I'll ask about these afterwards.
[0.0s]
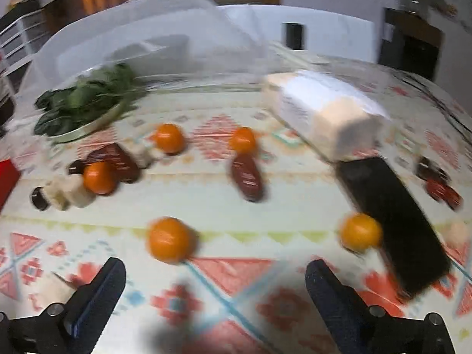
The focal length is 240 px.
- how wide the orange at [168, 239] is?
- 0.035 metres or so.
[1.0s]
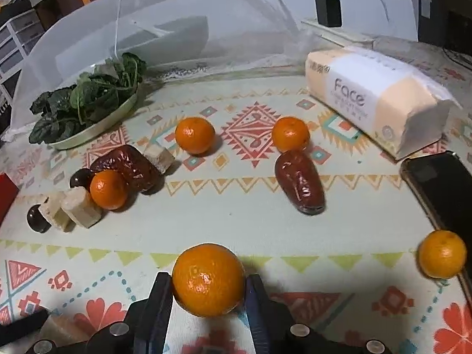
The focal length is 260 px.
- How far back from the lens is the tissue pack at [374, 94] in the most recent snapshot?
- That's 0.163 metres.
